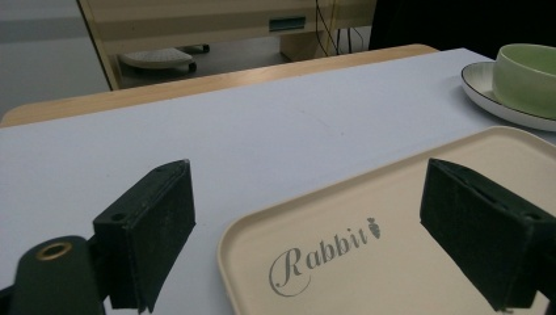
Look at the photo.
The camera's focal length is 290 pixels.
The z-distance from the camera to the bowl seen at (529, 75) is 331 mm.
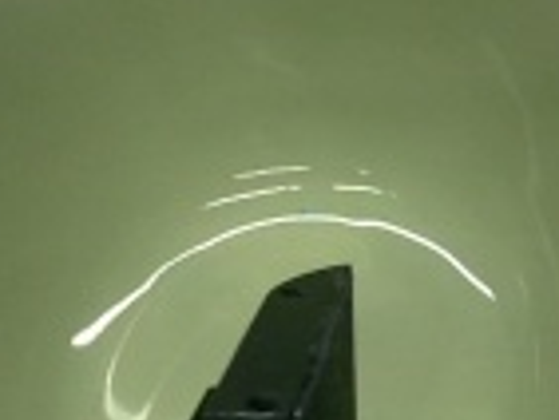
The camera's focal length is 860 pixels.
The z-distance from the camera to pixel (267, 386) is 74 mm.
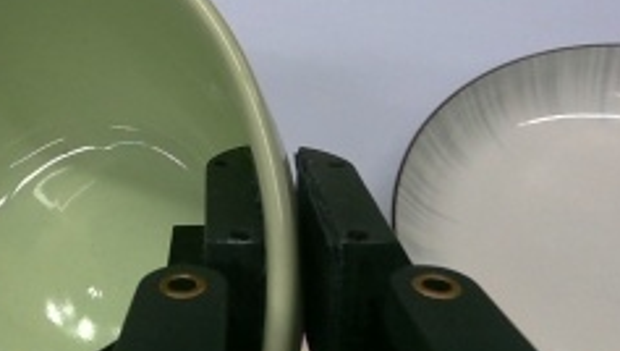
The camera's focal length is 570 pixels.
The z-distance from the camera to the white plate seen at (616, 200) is 254 mm.
